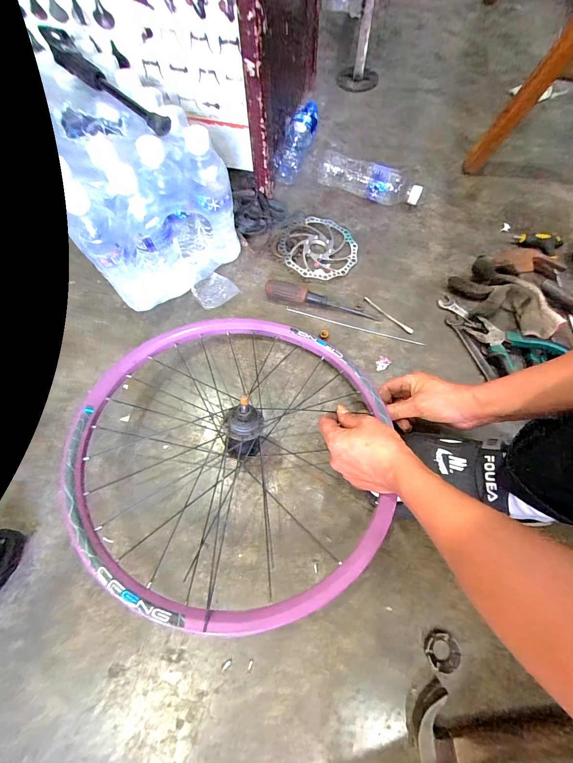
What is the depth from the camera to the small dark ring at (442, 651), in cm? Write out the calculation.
Opposite edges: (442, 628), (442, 674)
Actual size parallel to the image plane: about 5.6 cm
Size in the image = 674 - 628 = 46 px
Focal length: about 320 px
Depth = focal length * actual size / size in the image = 320 * 5.6 / 46 = 39.0 cm
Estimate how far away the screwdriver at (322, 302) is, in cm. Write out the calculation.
Opposite edges: (265, 292), (378, 319)
Actual size parallel to the image plane: about 20.8 cm
Size in the image = sqrt((378 - 265)^2 + (319 - 292)^2) = 116 px
Depth = focal length * actual size / size in the image = 320 * 20.8 / 116 = 57.4 cm
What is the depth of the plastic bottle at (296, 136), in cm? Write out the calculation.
Opposite edges: (313, 100), (280, 182)
Actual size parallel to the image plane: about 19.7 cm
Size in the image = sqrt((313 - 280)^2 + (182 - 100)^2) = 88 px
Depth = focal length * actual size / size in the image = 320 * 19.7 / 88 = 71.6 cm
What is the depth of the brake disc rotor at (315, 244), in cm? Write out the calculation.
Opposite edges: (273, 248), (358, 248)
Actual size parallel to the image plane: about 16.5 cm
Size in the image = 358 - 273 = 85 px
Depth = focal length * actual size / size in the image = 320 * 16.5 / 85 = 62.1 cm
